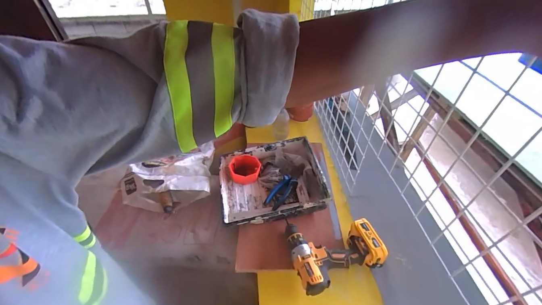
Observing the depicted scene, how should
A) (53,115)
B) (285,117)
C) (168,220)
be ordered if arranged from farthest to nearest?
(285,117) > (168,220) > (53,115)

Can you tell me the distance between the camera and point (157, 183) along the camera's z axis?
799 mm

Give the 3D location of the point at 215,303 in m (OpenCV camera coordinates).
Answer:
(-0.213, 0.580, 0.960)

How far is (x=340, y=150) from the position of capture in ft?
2.867

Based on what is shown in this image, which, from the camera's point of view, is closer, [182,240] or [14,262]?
[14,262]

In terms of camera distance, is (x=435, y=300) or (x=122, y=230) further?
(x=122, y=230)

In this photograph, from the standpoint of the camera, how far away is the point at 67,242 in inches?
12.73

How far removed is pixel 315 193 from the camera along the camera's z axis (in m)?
0.815

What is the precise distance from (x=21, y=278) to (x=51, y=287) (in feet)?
0.144

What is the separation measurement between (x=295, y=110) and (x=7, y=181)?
957 millimetres

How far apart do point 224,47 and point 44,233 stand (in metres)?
0.307

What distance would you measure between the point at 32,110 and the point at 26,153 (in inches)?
2.10

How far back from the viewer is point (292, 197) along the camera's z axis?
819mm

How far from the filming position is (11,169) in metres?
0.226

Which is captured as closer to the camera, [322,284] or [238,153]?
[322,284]

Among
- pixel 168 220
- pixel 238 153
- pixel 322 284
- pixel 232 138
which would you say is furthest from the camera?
pixel 232 138

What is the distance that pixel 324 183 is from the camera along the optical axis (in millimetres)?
764

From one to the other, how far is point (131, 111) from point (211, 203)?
2.149ft

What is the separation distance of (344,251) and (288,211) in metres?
0.181

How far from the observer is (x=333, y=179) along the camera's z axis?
3.051ft

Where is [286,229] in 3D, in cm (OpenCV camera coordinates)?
(4.4, 22.5, 72.7)

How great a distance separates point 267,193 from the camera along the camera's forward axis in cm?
82.6

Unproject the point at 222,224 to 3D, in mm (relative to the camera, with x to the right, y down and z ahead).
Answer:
(-153, 226, 788)
